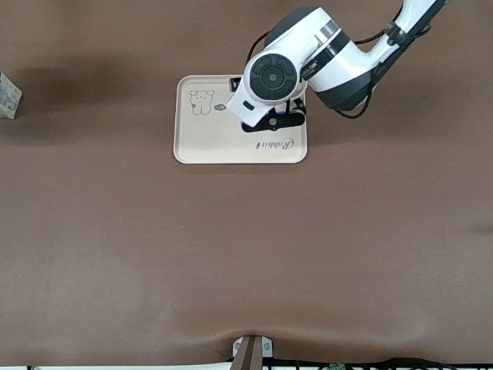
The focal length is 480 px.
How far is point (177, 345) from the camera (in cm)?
95.2
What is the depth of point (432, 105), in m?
1.130
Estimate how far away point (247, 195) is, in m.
1.063
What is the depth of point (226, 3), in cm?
123.4
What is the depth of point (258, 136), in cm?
111.4
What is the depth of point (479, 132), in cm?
110.8
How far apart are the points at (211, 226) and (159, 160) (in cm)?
19.4
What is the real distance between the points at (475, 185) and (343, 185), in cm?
29.3
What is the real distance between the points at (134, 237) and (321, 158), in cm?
45.1
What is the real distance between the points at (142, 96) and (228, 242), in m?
0.402
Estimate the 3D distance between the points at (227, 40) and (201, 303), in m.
0.620
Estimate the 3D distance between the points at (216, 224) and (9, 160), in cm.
50.2
